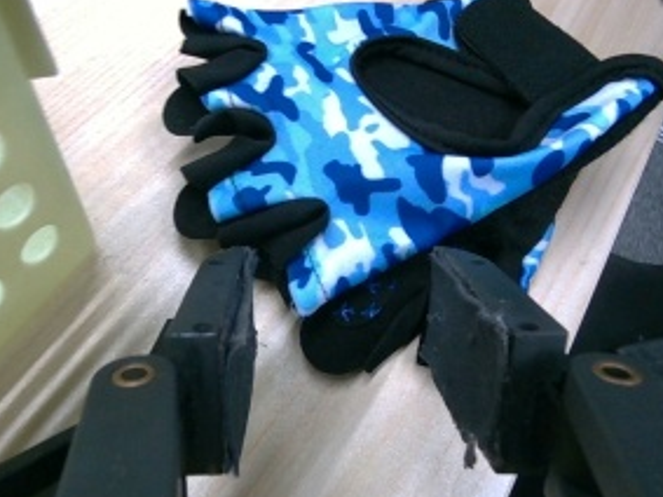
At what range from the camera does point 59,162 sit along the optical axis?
94mm

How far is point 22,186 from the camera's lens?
0.086 meters

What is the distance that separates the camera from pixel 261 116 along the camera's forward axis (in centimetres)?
12.5

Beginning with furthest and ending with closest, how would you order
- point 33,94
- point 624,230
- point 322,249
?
1. point 624,230
2. point 322,249
3. point 33,94

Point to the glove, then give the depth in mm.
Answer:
(392, 146), 122 mm

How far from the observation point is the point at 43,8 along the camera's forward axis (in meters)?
0.163

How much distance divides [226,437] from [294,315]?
0.185 ft

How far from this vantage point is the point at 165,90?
0.506 feet

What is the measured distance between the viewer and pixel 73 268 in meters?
0.119

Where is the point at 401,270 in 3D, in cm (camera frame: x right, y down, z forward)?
(1.5, 0.5, 11.5)

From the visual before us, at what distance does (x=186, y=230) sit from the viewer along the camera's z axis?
129 mm

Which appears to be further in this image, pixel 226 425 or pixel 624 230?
pixel 624 230

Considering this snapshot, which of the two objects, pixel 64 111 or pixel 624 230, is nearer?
pixel 64 111

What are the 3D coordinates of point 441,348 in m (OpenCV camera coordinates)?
(0.019, 0.018, 0.091)

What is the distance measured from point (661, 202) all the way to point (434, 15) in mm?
1171

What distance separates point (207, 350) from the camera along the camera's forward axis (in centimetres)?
6.8

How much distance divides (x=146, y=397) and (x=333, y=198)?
0.232ft

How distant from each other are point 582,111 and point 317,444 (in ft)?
0.327
